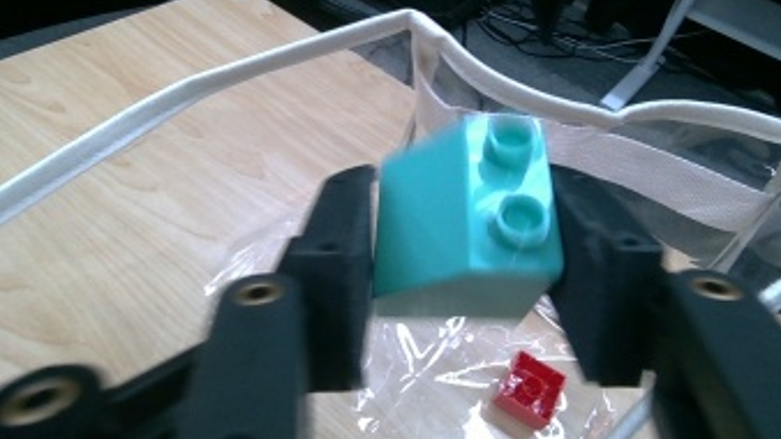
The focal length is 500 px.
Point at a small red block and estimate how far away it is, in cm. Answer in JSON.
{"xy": [530, 391], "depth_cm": 29.4}
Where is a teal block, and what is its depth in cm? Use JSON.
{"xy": [465, 222], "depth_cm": 7.8}
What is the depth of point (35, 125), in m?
0.386
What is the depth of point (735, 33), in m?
1.632
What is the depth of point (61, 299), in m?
0.302
